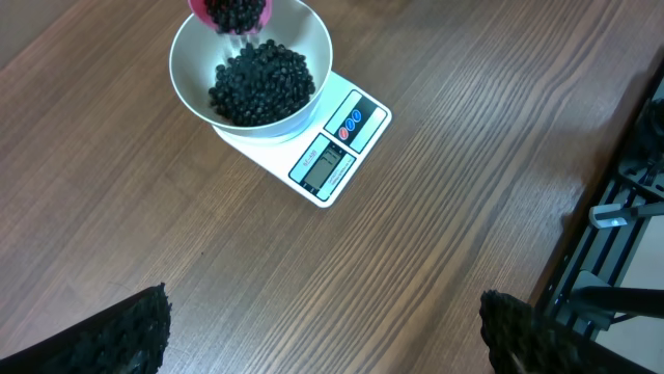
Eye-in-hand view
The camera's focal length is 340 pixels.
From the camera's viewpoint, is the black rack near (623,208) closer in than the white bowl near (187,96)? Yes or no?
No
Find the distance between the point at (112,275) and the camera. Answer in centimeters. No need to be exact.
39 centimeters
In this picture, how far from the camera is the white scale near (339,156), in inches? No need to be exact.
16 inches
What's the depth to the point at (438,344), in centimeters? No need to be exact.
38 centimeters
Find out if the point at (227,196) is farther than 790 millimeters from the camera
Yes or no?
No
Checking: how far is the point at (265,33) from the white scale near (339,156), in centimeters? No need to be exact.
18 centimeters
